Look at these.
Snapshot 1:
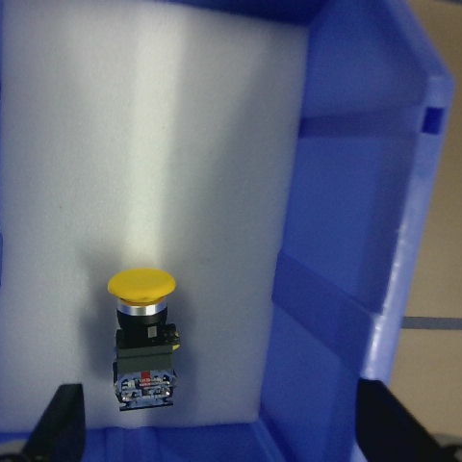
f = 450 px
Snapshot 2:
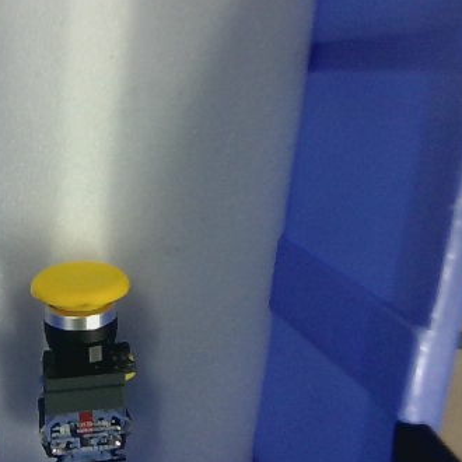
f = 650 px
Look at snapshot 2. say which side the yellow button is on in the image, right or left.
left
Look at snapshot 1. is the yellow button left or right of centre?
left
